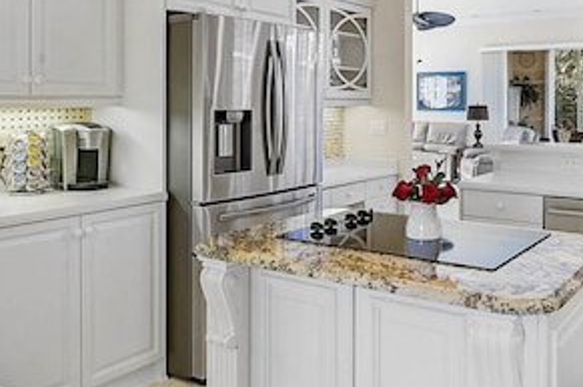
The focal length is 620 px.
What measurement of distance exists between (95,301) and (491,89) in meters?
8.98

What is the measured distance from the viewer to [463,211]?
341 cm

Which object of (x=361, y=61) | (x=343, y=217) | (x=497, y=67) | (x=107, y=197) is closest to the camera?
(x=343, y=217)

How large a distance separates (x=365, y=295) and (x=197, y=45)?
5.76 feet

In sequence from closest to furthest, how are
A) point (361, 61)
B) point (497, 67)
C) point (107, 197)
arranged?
1. point (107, 197)
2. point (361, 61)
3. point (497, 67)

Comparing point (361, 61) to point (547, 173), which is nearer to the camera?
point (547, 173)

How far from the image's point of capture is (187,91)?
308 cm

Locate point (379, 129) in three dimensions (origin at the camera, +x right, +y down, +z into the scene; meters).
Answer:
(0.68, -0.49, 4.64)

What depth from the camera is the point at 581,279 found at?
1501mm

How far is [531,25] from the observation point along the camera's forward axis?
387 inches

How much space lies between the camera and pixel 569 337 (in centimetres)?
157

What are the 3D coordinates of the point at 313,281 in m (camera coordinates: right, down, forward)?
(0.07, 0.24, 1.82)

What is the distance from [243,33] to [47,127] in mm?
1062

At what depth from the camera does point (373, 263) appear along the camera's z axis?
1.68 m

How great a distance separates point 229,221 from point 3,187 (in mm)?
1032

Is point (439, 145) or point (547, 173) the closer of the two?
point (547, 173)

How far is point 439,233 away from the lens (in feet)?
6.24

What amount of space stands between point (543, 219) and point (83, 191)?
228 centimetres

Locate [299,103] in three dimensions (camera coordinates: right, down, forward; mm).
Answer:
(56, -513, 3503)

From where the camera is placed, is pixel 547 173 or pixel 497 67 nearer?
pixel 547 173

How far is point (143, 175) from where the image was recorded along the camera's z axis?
3.28 metres

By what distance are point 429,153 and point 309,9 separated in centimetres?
659

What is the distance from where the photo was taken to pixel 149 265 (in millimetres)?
3211
